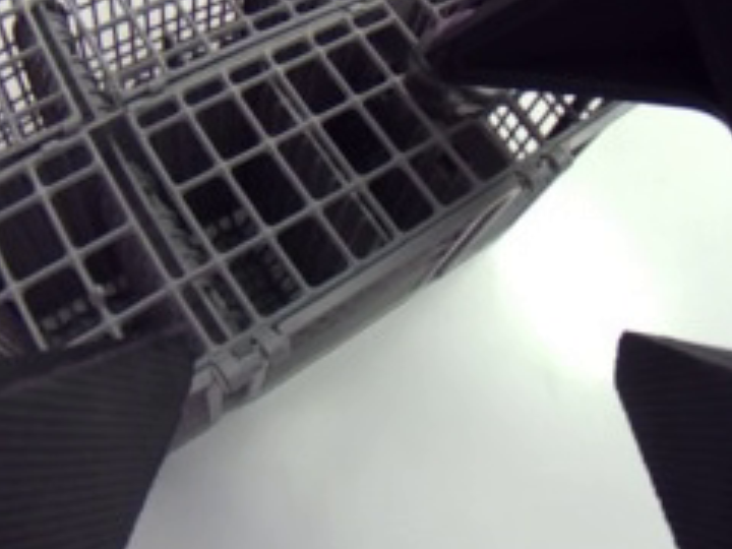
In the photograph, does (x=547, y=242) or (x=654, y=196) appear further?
(x=654, y=196)

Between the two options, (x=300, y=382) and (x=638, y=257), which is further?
(x=638, y=257)

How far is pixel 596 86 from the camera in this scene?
0.487ft

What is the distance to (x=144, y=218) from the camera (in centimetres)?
16.9

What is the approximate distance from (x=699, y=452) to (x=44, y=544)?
0.082 meters

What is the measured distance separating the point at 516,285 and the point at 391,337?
0.066 m

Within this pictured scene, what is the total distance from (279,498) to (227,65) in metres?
0.168

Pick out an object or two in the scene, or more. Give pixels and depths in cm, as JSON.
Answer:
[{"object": "basket", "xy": [160, 141], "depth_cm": 17.4}]

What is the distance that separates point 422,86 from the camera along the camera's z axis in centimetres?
19.5

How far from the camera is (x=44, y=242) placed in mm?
165

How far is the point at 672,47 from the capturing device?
5.15 inches

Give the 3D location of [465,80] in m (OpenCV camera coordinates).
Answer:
(0.025, -0.049, 0.169)

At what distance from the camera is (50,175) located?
166mm

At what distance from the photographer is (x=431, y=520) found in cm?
27.2

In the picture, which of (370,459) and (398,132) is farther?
(370,459)

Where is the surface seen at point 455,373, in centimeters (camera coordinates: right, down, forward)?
(3.8, 4.3, 29.6)

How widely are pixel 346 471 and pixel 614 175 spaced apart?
0.680 ft

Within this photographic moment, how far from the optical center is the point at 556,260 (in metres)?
0.325
